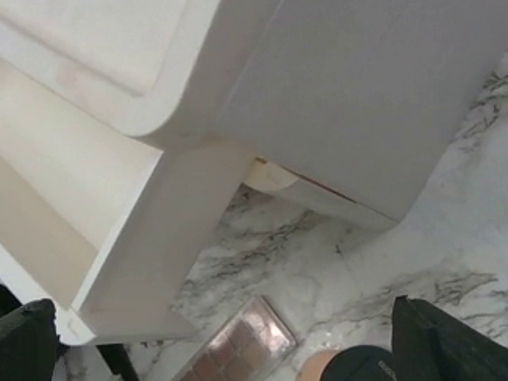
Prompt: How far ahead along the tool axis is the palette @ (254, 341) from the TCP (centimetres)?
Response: Estimated 15.9 centimetres.

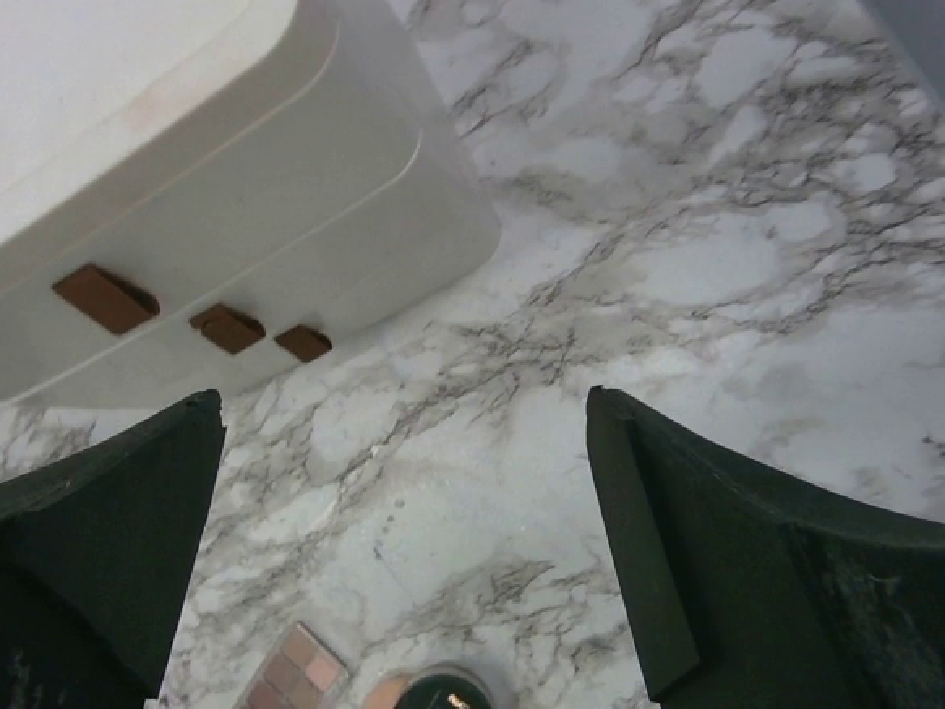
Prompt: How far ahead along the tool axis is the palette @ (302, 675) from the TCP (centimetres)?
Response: Estimated 0.9 centimetres.

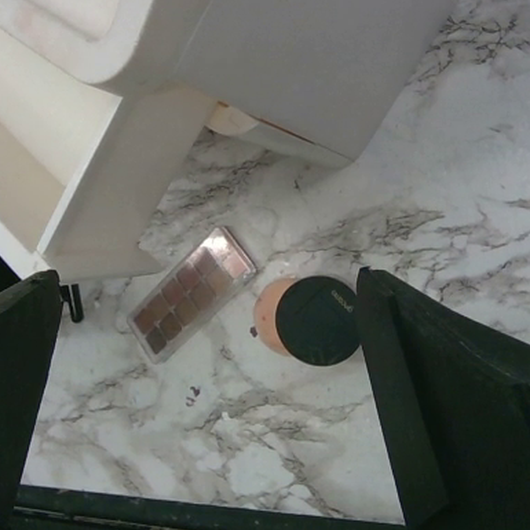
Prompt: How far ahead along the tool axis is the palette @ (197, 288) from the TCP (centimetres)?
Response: Estimated 16.5 centimetres.

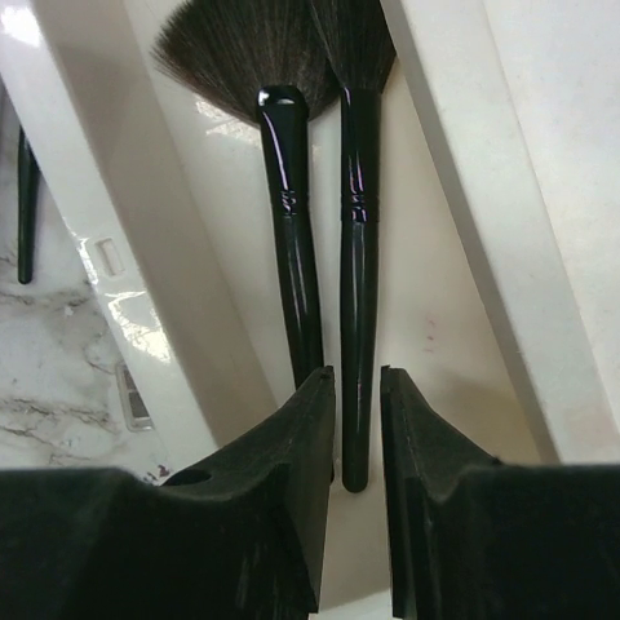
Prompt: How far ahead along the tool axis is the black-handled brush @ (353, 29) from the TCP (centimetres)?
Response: Estimated 9.6 centimetres.

